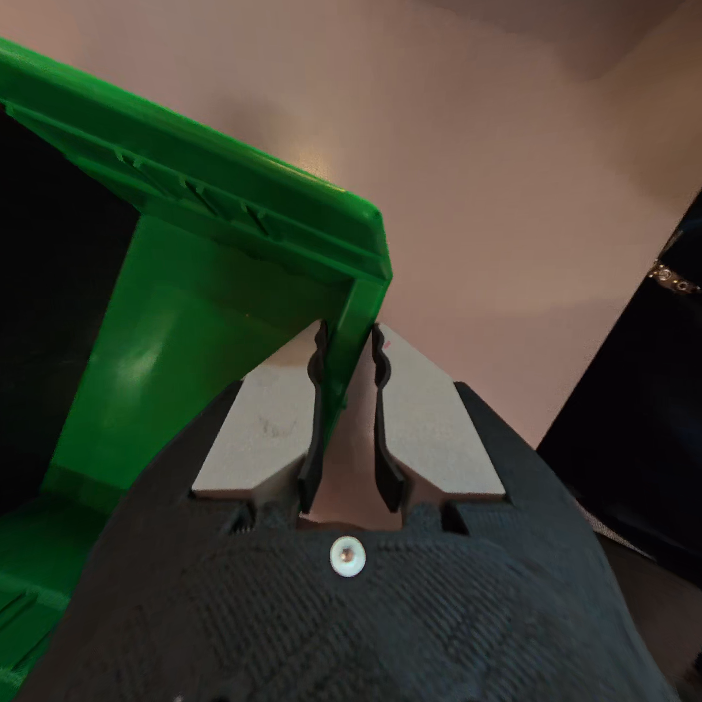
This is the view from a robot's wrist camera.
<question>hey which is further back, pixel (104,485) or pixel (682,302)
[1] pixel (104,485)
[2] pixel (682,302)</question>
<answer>2</answer>
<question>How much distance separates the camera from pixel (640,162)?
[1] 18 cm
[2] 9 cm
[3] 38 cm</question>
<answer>1</answer>
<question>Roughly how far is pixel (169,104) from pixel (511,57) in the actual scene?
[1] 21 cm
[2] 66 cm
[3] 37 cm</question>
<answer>1</answer>
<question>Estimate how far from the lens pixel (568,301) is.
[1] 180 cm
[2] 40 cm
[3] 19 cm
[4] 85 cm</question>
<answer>3</answer>
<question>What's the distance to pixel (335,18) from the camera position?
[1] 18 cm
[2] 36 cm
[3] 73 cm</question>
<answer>1</answer>
